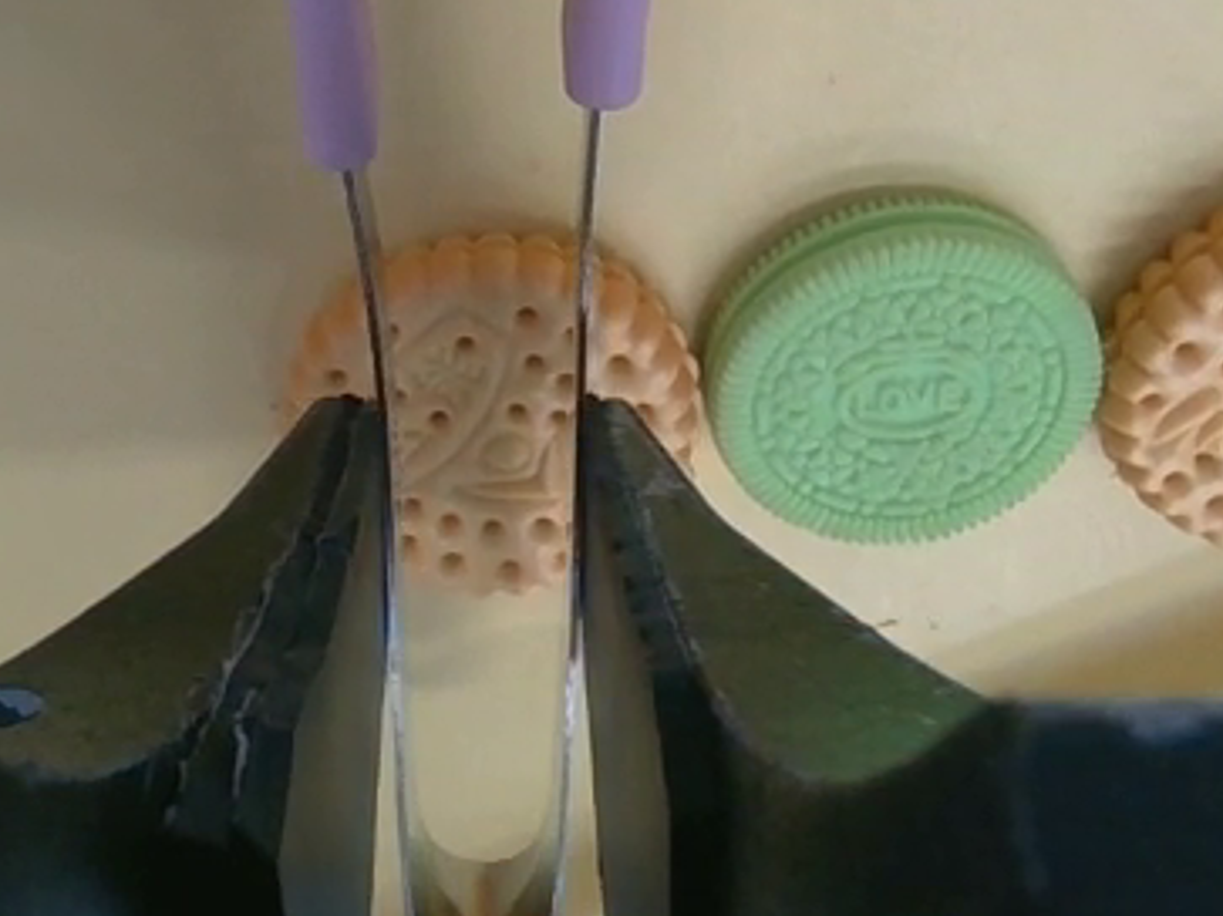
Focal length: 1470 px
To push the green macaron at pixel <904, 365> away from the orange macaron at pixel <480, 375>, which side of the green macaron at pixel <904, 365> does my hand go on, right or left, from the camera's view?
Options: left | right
left
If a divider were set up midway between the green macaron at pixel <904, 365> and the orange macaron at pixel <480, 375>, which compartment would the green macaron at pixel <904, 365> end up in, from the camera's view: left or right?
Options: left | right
right
